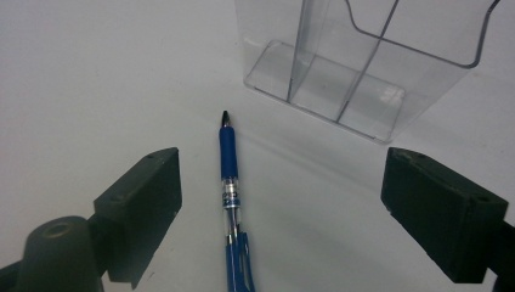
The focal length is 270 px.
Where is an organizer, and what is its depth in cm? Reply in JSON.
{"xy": [358, 60], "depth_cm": 14.4}
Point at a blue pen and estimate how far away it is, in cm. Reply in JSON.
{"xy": [242, 258], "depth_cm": 16.1}
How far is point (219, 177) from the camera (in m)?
0.188
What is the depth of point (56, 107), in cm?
21.4
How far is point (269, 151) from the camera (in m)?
0.196
